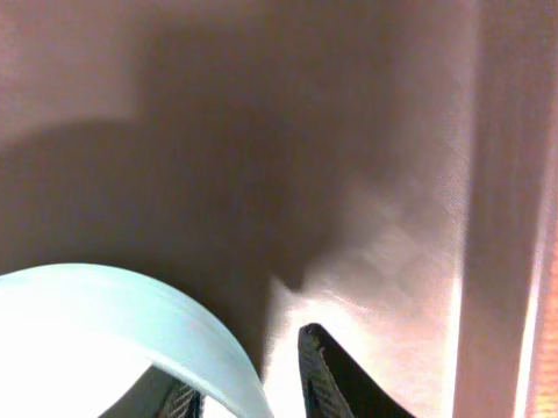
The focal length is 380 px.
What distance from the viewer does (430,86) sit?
9.9cm

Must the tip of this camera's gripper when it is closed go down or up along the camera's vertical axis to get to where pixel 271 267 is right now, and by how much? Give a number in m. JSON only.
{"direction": "up", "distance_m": 0.017}

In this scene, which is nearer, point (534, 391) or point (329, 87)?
point (329, 87)

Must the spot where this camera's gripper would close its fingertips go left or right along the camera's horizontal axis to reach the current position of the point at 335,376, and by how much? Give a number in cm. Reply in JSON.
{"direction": "right", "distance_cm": 1.8}

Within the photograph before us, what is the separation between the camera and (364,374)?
68 mm

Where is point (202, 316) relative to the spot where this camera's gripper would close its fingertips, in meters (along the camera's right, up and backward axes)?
(-0.013, 0.004, -0.008)

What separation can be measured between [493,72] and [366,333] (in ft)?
0.256

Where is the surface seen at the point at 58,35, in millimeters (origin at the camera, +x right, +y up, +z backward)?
(-54, 43, -88)

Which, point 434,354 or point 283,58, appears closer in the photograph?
point 283,58

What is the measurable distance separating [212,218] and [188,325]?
0.093 ft

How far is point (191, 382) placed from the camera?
74 millimetres

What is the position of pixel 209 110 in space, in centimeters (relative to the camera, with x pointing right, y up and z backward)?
(-1.8, 2.5, -9.5)

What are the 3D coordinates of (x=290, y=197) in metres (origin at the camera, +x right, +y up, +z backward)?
(0.003, 0.003, -0.102)

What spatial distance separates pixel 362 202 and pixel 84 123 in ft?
0.249

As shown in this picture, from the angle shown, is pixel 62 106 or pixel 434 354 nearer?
pixel 62 106

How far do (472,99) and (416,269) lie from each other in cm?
4.8

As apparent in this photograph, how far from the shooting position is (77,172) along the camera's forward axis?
9.6 centimetres

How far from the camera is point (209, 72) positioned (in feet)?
0.305

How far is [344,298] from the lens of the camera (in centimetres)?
11.1

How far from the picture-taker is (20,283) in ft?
0.314

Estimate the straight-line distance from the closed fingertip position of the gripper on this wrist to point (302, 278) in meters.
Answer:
0.025

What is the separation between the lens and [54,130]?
0.093 meters

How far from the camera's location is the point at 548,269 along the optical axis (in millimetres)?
113

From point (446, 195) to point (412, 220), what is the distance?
0.011 metres
